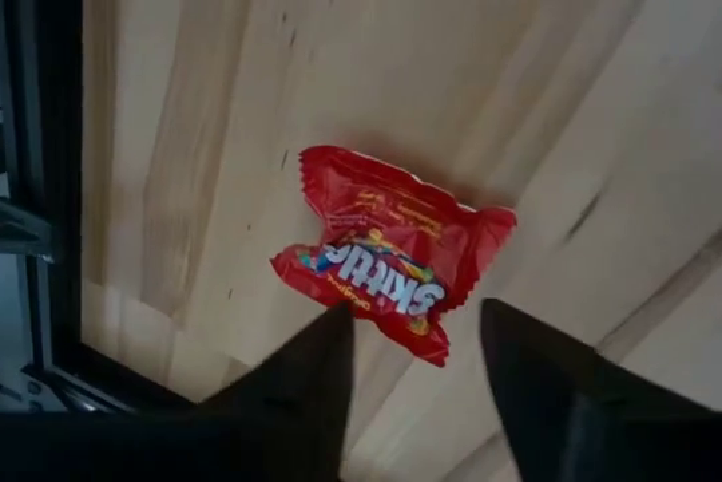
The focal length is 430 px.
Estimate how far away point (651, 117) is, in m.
0.130
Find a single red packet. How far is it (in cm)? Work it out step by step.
Position in the image: (389, 255)
Endpoints: (306, 202), (473, 287)
Size in the image = sqrt((473 - 306)**2 + (287 - 202)**2) = 187 px
Physical size ~ 6.8 cm
Depth = focal length * physical size / size in the image = 430 * 6.8 / 187 = 15.6 cm
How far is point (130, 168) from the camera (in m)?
0.194
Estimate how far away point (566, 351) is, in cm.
7.5
